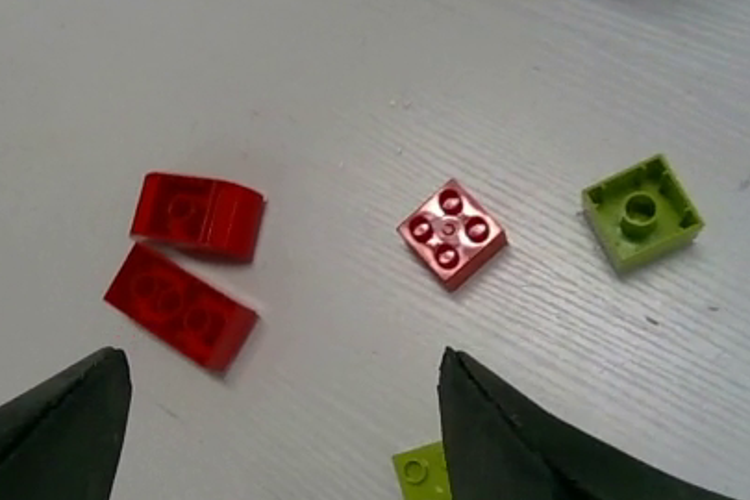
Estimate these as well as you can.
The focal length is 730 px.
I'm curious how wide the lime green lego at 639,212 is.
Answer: The width across the lime green lego at 639,212 works out to 3.4 centimetres.
